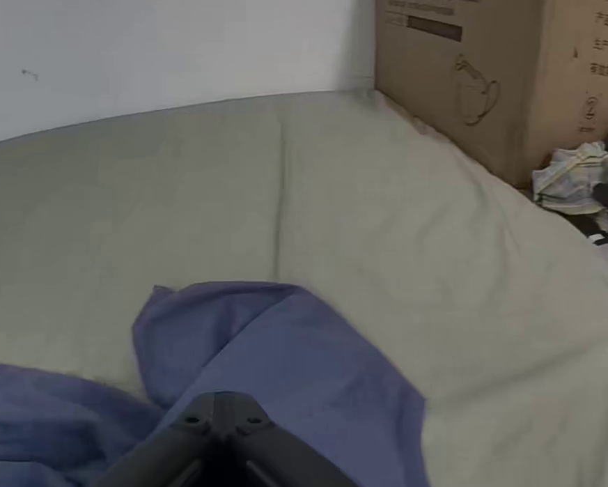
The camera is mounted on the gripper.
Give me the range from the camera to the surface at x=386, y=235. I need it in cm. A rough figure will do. 47 cm
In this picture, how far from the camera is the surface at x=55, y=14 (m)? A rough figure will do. 0.72 m
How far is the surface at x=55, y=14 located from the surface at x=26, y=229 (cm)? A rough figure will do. 63 cm
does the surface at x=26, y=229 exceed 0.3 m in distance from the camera yes
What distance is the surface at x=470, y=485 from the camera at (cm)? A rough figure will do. 24 cm
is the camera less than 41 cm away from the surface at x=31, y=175 no
